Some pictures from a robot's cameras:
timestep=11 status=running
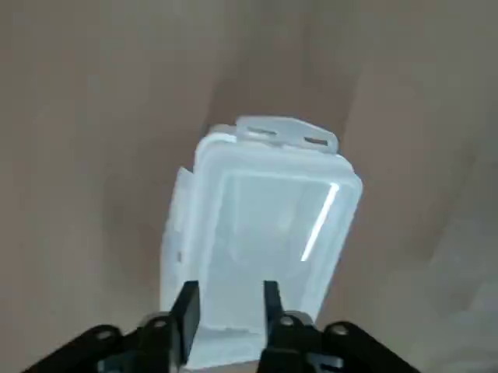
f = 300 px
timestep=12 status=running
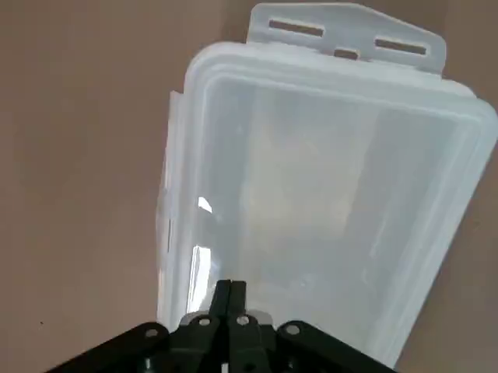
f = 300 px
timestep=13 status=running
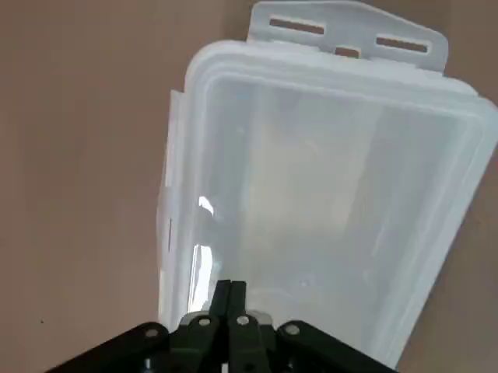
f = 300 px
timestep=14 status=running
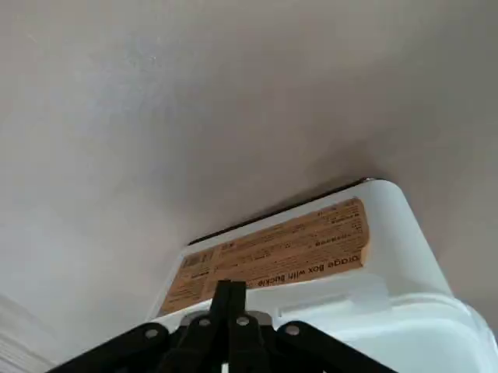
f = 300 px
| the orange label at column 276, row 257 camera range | 18.6 cm |
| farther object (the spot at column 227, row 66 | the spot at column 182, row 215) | The spot at column 182, row 215 |
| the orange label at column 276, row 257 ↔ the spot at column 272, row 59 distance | 12.0 cm |
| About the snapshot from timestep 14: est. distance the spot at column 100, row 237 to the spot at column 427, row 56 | 30.8 cm |
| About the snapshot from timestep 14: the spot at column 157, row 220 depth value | 27.5 cm |
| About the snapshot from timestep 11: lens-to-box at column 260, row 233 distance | 36.1 cm |
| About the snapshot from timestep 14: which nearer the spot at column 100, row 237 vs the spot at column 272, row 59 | The spot at column 272, row 59 |
